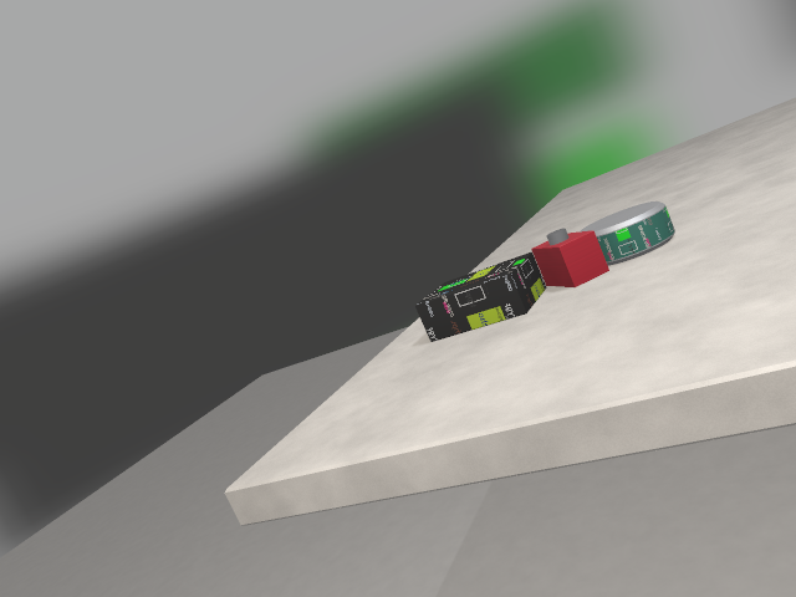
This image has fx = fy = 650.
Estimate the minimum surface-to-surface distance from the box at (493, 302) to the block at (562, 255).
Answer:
5 millimeters
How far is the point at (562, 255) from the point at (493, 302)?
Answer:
75 millimeters
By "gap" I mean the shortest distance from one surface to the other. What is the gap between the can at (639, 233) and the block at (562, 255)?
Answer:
4 millimeters
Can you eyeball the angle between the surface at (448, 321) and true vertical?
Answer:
0 degrees
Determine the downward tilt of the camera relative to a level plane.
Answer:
7 degrees
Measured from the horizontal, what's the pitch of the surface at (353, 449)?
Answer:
0 degrees
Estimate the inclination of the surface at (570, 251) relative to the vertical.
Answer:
0 degrees
